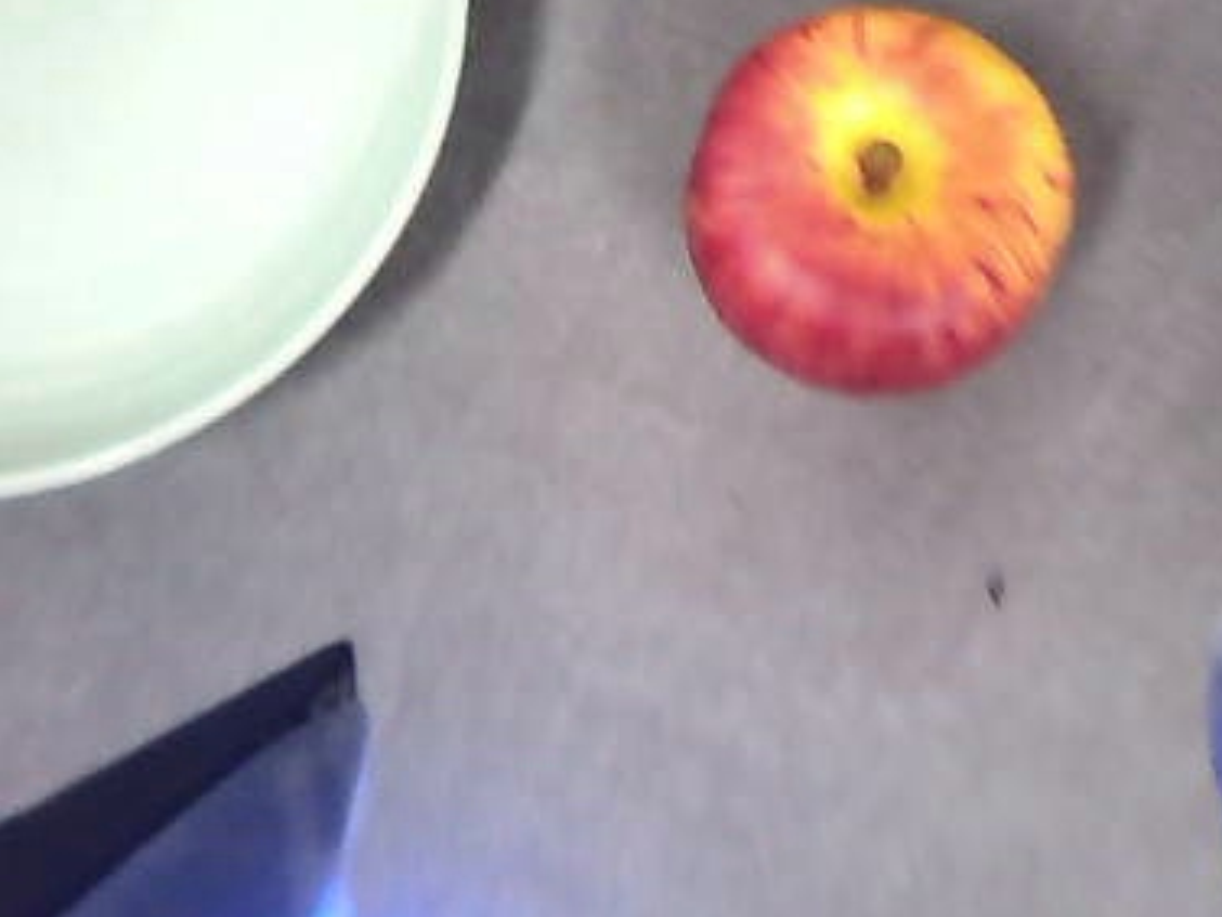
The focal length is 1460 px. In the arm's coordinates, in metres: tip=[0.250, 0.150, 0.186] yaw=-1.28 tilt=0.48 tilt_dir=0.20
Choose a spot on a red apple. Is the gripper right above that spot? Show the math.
Red apple: at (879, 196)
Going straight down, the gripper lands at: (750, 610)
Offset right in the image: about 0.019 m
Offset up in the image: about 0.074 m
Image right, in the arm's axes = (cos(yaw), sin(yaw)) = (cos(-1.28), sin(-1.28)) = (0.287, -0.958)
Image up, in the arm's axes = (-sin(yaw), cos(yaw)) = (0.958, 0.287)
Move = offset right * image right + offset up * image up = 0.019 * (0.287, -0.958) + 0.074 * (0.958, 0.287) = (0.076, 0.003) m
Goal = tip + move = (0.250, 0.150) + (0.076, 0.003) = (0.326, 0.153) m
Length of the move = sqrt(0.076^2 + 0.003^2) = 0.076 m
Lined up (within 0.02 m)? 0.076 >= 0.02, so no
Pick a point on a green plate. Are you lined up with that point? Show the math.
Green plate: at (63, 53)
Going straight down, the gripper lands at: (750, 610)
Offset right in the image: about -0.144 m
Offset up in the image: about 0.112 m
Image right, in the arm's axes = (cos(yaw), sin(yaw)) = (cos(-1.28), sin(-1.28)) = (0.287, -0.958)
Image up, in the arm's axes = (-sin(yaw), cos(yaw)) = (0.958, 0.287)
Move = offset right * image right + offset up * image up = -0.144 * (0.287, -0.958) + 0.112 * (0.958, 0.287) = (0.066, 0.170) m
Goal = tip + move = (0.250, 0.150) + (0.066, 0.170) = (0.316, 0.320) m
Length of the move = sqrt(0.066^2 + 0.170^2) = 0.182 m
Lined up (within 0.02 m)? 0.182 >= 0.02, so no
